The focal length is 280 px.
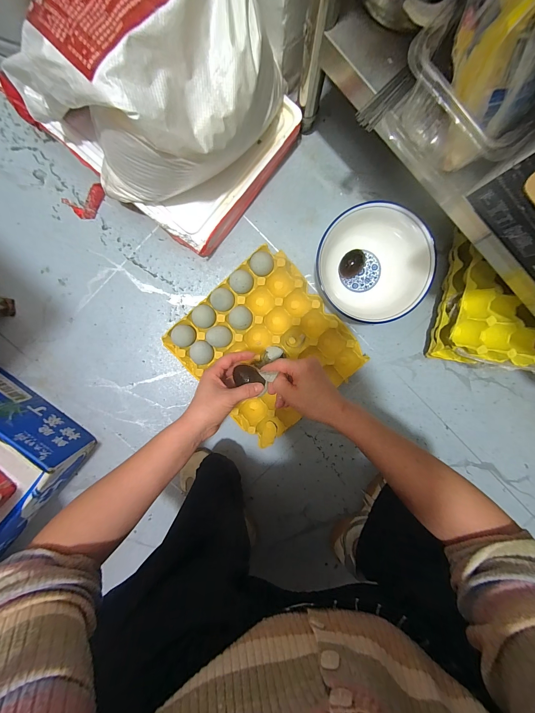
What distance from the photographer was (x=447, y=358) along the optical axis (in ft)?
1.783

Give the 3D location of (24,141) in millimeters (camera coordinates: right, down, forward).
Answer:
(-448, -396, 508)

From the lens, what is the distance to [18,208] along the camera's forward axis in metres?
0.519

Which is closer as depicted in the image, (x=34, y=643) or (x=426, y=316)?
(x=34, y=643)

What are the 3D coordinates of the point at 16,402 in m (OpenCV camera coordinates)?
(-0.459, 0.085, 0.504)

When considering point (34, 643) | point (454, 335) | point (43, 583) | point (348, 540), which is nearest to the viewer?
point (34, 643)

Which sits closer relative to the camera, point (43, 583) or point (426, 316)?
point (43, 583)

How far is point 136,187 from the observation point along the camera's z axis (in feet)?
1.437

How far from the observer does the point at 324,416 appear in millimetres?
329

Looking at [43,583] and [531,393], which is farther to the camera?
[531,393]

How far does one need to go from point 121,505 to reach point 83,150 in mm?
556

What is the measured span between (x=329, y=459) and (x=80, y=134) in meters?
0.760

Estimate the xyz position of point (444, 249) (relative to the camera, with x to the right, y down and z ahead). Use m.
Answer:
(0.343, -0.207, 0.535)

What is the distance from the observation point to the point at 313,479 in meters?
0.597

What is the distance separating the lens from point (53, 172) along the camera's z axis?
51.8cm

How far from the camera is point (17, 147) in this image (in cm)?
51.1

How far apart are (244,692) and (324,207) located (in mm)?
636

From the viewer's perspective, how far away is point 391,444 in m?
0.311

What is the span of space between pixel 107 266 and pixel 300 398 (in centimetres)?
46.7

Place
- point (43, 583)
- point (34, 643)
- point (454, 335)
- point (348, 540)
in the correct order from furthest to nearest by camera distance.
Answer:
point (348, 540), point (454, 335), point (43, 583), point (34, 643)

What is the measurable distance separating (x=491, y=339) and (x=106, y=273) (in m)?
0.728

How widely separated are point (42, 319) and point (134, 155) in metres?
0.374

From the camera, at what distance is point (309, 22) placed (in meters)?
0.339
